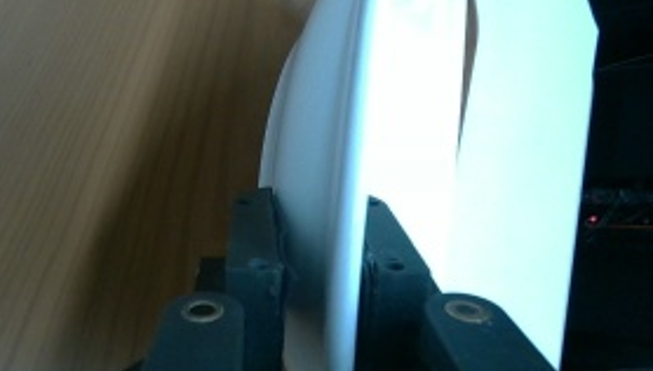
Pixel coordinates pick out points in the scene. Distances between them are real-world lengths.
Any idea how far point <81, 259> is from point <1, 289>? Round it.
~2 centimetres.
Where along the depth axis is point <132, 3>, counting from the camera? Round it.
~15 centimetres.
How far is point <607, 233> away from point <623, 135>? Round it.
~52 centimetres.
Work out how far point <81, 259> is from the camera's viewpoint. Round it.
~14 centimetres.
